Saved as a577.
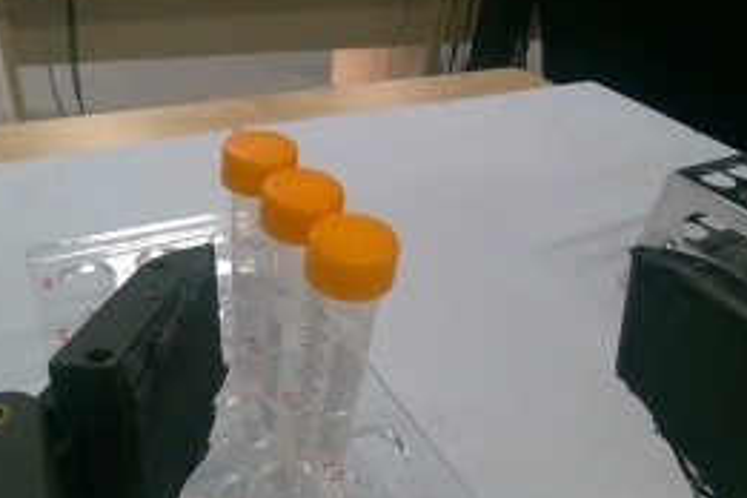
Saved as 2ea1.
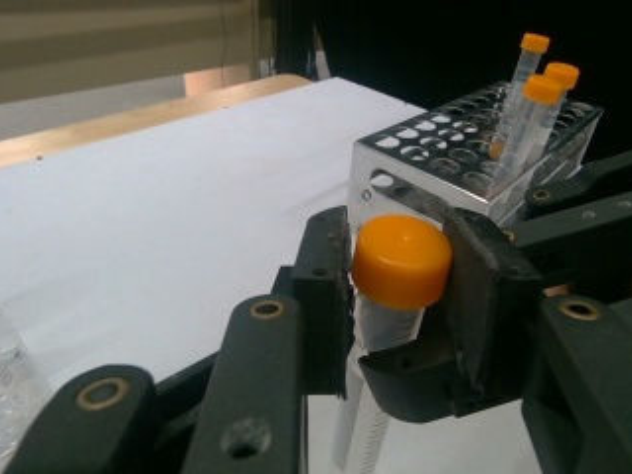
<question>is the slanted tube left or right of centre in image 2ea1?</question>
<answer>right</answer>
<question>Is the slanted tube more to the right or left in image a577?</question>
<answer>left</answer>
